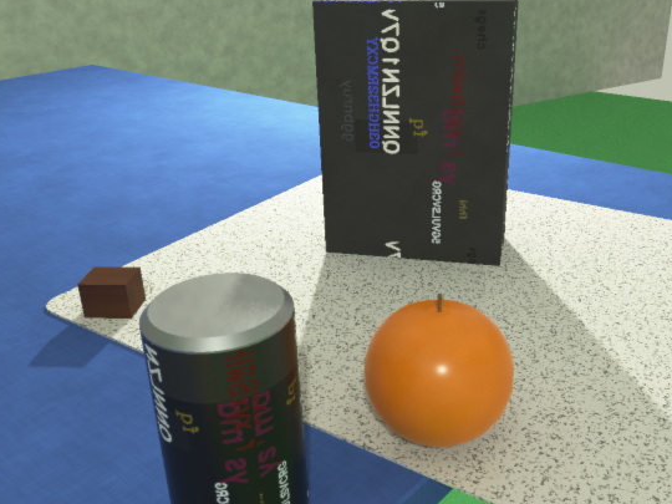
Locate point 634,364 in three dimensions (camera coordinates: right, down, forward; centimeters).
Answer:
(19.6, 7.4, 46.6)

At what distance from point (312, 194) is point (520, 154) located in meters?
0.283

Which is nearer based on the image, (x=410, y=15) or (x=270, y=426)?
(x=270, y=426)

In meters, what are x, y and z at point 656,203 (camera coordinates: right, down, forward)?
(0.328, -0.050, 0.724)

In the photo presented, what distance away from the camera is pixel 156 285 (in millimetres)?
601

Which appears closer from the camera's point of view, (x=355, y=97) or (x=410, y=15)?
(x=410, y=15)

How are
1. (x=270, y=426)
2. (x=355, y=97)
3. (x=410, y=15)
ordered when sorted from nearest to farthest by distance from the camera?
(x=270, y=426), (x=410, y=15), (x=355, y=97)

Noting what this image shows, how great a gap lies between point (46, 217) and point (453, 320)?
526mm

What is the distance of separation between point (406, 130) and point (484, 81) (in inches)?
2.88

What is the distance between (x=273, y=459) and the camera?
0.320 m

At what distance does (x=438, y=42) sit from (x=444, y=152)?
0.086m

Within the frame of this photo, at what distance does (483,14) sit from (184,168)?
1.547 ft

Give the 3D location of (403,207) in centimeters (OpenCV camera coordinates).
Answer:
(5.7, -3.8, 60.6)

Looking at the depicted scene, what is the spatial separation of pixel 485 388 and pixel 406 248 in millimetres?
266

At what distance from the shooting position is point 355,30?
55.6 centimetres

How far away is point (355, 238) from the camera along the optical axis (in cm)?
63.1

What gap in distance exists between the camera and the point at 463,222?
597 mm

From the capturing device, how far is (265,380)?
11.93 inches

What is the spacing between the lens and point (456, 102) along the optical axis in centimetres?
55.7

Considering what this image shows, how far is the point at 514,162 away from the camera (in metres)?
0.863

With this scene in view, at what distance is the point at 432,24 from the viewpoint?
0.538 metres

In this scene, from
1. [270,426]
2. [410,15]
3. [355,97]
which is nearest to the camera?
[270,426]

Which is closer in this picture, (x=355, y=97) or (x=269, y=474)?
(x=269, y=474)
